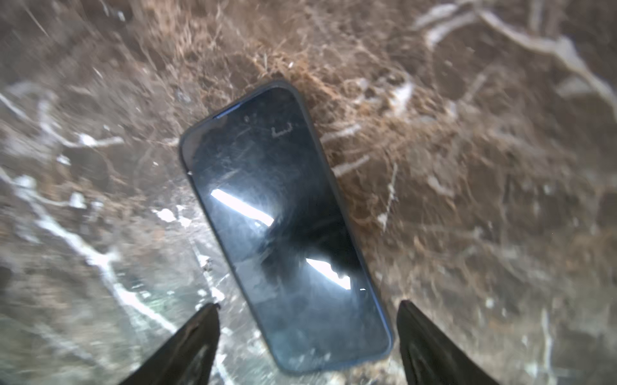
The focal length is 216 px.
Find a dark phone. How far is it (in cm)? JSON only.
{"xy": [283, 227], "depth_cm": 11.4}
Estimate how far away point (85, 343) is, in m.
0.161
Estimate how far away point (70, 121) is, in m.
0.131
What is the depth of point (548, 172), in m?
0.104
